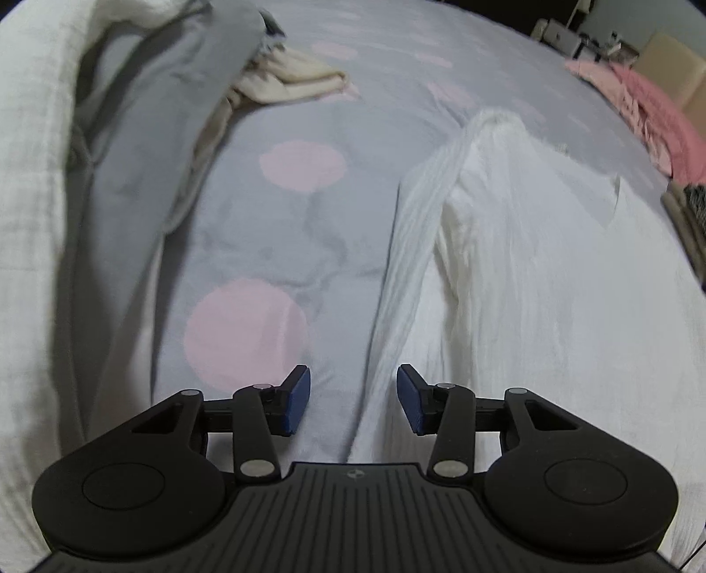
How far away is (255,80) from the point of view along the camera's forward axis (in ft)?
0.838

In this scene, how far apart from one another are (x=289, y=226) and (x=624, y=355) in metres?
0.299

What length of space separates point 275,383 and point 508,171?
271 millimetres

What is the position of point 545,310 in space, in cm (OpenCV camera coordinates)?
(14.0, 1.0, 21.2)

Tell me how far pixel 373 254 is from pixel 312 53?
0.361 m

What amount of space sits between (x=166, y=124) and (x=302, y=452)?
19.8cm

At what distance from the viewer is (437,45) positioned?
50.2cm

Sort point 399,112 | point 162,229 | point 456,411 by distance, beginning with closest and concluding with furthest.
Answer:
point 456,411 < point 162,229 < point 399,112

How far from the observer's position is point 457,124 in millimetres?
331

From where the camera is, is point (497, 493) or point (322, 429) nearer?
point (497, 493)

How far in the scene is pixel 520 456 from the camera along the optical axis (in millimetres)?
60

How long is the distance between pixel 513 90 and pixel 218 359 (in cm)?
62.1

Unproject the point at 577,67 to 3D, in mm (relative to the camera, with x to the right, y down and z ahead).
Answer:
(814, -835, 766)

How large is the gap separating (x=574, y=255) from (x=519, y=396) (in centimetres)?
22.6

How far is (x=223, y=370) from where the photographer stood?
6.65 inches

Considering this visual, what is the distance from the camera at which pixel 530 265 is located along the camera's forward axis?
0.226 meters

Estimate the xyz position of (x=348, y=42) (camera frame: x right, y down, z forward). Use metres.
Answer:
(-0.009, -0.416, 0.421)

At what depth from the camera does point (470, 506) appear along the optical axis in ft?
0.162

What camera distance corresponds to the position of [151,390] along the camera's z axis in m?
0.155

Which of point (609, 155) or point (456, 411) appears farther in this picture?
point (609, 155)

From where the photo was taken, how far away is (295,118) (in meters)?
0.280

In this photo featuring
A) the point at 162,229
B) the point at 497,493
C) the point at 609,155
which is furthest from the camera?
the point at 609,155

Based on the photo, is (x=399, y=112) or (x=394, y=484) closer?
(x=394, y=484)
